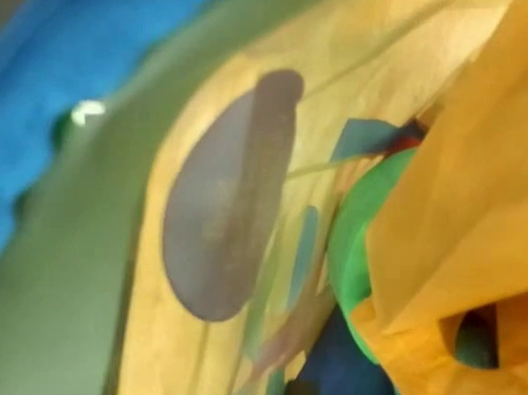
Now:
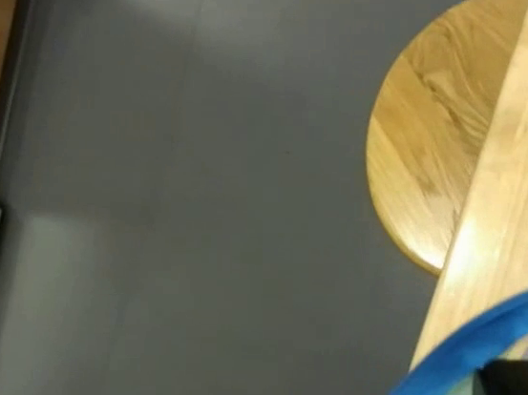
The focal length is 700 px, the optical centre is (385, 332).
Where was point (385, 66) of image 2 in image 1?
out of view
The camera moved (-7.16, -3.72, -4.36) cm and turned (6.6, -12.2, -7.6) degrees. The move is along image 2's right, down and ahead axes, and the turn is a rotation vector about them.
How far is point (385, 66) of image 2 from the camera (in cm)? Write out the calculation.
Match in image 1: out of view, so can't triangulate
Depth by eye: about 164.2 cm
